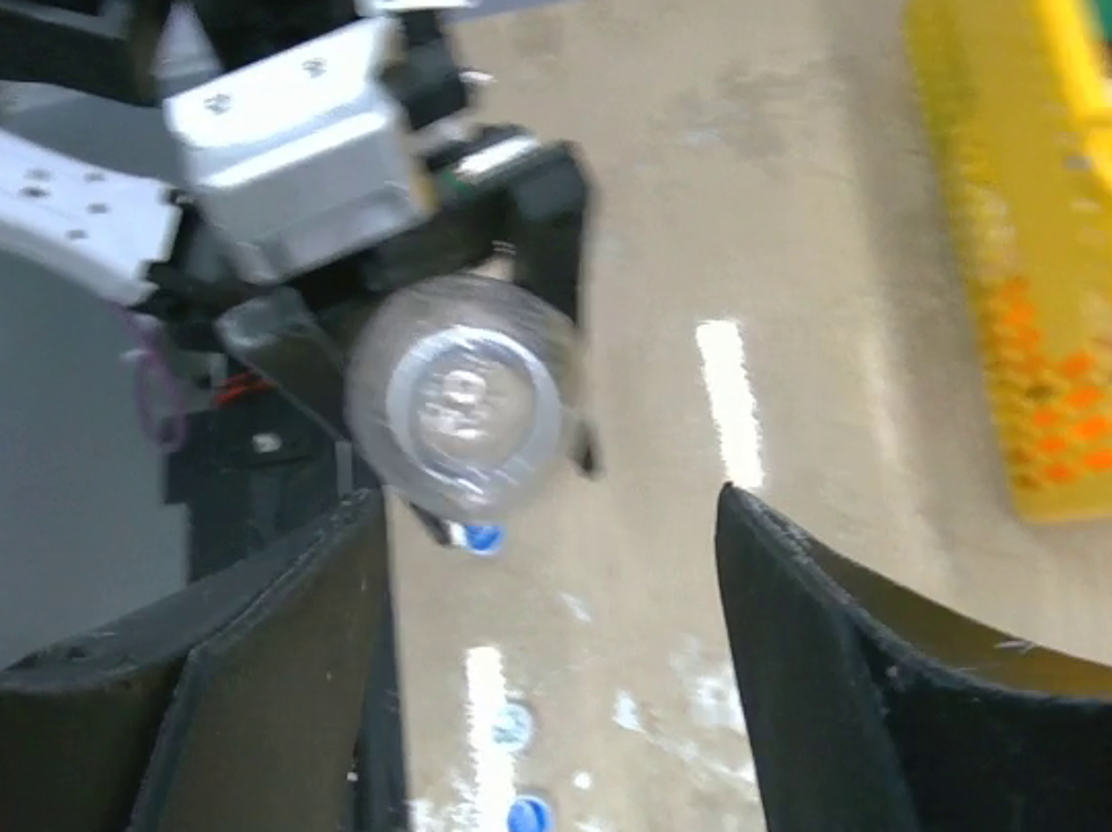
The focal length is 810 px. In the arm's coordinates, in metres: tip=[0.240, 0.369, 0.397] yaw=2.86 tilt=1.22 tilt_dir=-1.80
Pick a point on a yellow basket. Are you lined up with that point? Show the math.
Yellow basket: at (1067, 251)
Spot straight below the gripper: (626, 634)
Gap right in the image ~ 0.214 m
Gap up in the image ~ 0.158 m
Image right, in the arm's axes = (cos(yaw), sin(yaw)) = (cos(2.86), sin(2.86)) = (-0.961, 0.278)
Image up, in the arm's axes = (-sin(yaw), cos(yaw)) = (-0.278, -0.961)
Move = gap right * image right + gap up * image up = 0.214 * (-0.961, 0.278) + 0.158 * (-0.278, -0.961) = (-0.250, -0.092) m
Goal = tip + move = (0.240, 0.369) + (-0.250, -0.092) = (-0.010, 0.277) m
Distance to move = sqrt((-0.250)**2 + (-0.092)**2) = 0.266 m
Lined up (within 0.02 m)? 0.266 >= 0.02, so no
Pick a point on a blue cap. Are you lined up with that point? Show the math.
Blue cap: at (529, 814)
Spot straight below the gripper: (626, 634)
Gap right in the image ~ -0.060 m
Gap up in the image ~ -0.104 m
Image right, in the arm's axes = (cos(yaw), sin(yaw)) = (cos(2.86), sin(2.86)) = (-0.961, 0.278)
Image up, in the arm's axes = (-sin(yaw), cos(yaw)) = (-0.278, -0.961)
Move = gap right * image right + gap up * image up = -0.060 * (-0.961, 0.278) + (-0.104) * (-0.278, -0.961) = (0.087, 0.083) m
Goal = tip + move = (0.240, 0.369) + (0.087, 0.083) = (0.327, 0.452) m
Distance to move = sqrt(0.087**2 + 0.083**2) = 0.120 m
Lined up (within 0.02 m)? 0.120 >= 0.02, so no
